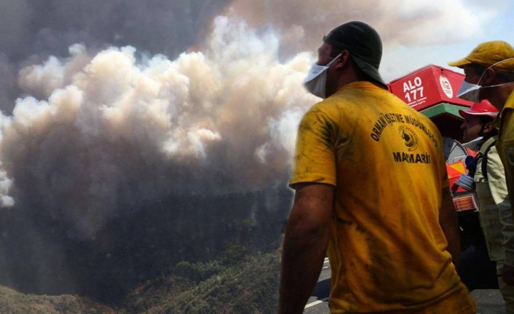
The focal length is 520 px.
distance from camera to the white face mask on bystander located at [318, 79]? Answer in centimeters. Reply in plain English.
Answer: Looks like 166 cm.
